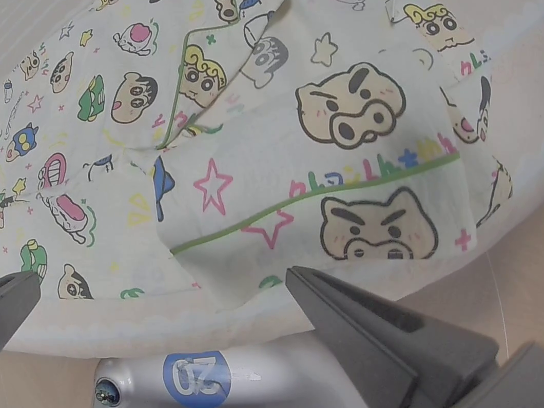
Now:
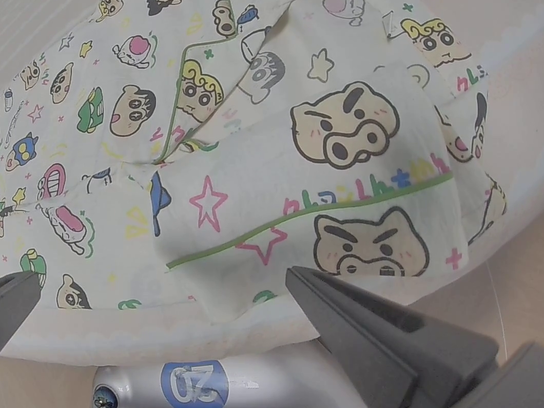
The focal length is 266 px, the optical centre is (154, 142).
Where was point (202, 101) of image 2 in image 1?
[205, 87]
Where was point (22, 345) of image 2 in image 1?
[23, 338]
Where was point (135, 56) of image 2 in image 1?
[136, 44]
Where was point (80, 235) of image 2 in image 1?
[82, 224]
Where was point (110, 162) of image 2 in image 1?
[111, 149]
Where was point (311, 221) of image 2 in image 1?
[318, 203]
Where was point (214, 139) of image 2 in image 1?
[217, 123]
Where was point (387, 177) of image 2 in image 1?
[394, 157]
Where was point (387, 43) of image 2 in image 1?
[390, 28]
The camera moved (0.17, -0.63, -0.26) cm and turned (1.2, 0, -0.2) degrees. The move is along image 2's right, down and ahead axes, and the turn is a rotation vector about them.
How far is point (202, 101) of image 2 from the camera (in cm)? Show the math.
Match in image 1: (205, 87)
Lens distortion: small
Corrected for the turn = (205, 87) rotated by (-1.2, 0, 0.2) degrees = (205, 93)
Disparity in y = 93 − 101 = -8 px, too small to triangulate
Depth ≈ 19.2 cm
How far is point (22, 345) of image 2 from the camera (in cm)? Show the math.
Match in image 1: (23, 338)
Lens distortion: too large to triangulate
Depth ≈ 23.1 cm
